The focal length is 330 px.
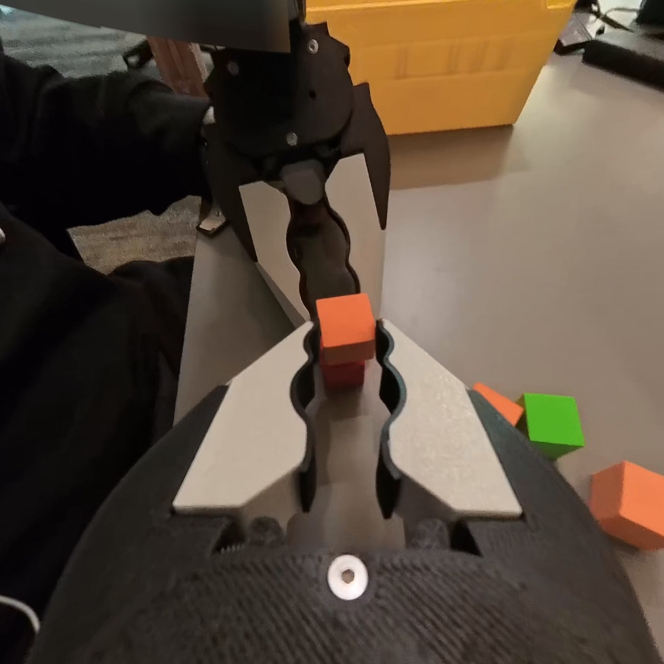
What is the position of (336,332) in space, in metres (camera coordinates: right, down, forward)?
(0.003, 0.001, 0.152)

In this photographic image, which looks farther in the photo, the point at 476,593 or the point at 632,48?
the point at 632,48

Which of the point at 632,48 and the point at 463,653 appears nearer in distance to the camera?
the point at 463,653

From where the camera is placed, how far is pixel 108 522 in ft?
0.200

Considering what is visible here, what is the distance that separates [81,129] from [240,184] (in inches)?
8.09

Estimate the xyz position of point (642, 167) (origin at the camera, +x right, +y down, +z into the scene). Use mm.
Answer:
(294, -154, 302)

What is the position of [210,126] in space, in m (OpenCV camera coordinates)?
(-0.063, -0.107, 0.183)

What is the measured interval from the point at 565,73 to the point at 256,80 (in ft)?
1.522

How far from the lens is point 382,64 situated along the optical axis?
30.0cm

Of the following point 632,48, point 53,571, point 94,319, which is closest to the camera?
point 53,571

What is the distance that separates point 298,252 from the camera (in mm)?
267

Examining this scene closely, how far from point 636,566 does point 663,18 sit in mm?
743

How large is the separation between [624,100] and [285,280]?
47.0 centimetres

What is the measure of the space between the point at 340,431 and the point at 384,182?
13.9cm

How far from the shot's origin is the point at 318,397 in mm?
196

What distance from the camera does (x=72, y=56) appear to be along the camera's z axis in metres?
2.579

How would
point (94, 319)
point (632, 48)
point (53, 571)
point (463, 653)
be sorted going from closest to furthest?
point (463, 653) → point (53, 571) → point (94, 319) → point (632, 48)

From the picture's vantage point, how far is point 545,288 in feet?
0.754

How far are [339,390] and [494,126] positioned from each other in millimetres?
347

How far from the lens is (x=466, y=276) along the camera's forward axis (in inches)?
9.49

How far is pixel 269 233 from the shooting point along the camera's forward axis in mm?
187

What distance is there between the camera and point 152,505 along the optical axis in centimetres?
6.4
